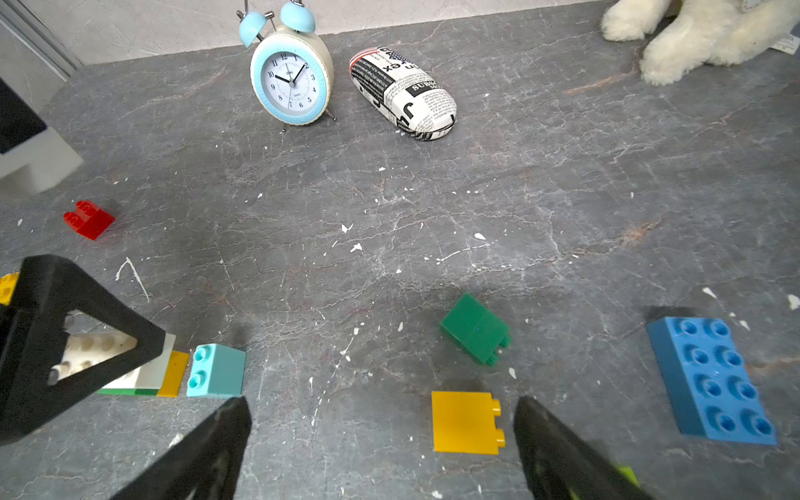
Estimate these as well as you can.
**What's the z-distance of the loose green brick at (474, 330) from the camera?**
Maybe 20.0 cm.

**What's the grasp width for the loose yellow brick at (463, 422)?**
It measures about 3.9 cm.

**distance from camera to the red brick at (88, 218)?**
Depth: 30.9 cm.

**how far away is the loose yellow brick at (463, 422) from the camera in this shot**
It's 17.7 cm away.

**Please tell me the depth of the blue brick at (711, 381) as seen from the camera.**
Roughly 16.1 cm.

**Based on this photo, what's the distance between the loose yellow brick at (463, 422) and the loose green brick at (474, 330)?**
About 5.5 cm, straight-line.

